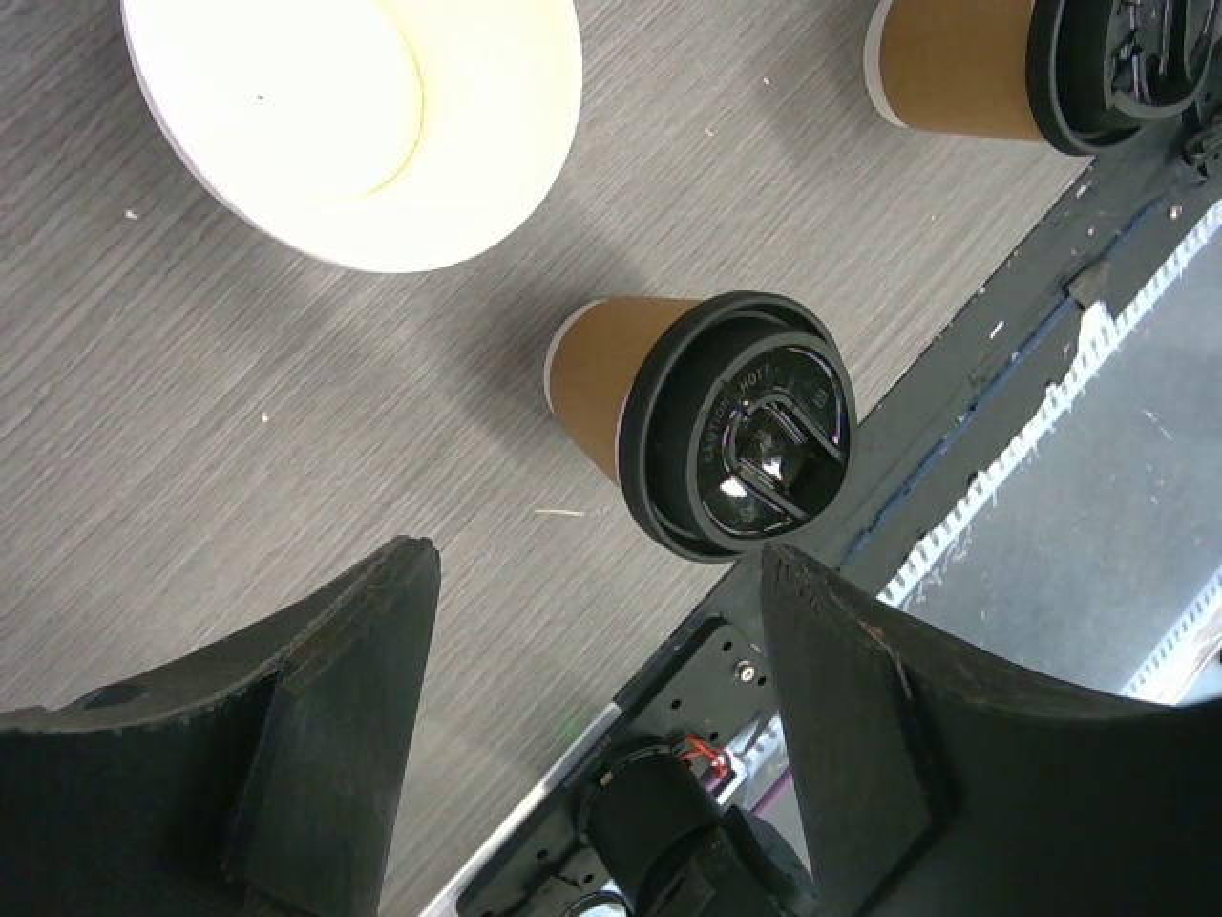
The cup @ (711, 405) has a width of 98 mm.
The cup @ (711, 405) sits 214 mm from the camera.
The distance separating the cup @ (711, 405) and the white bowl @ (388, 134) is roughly 131 mm.
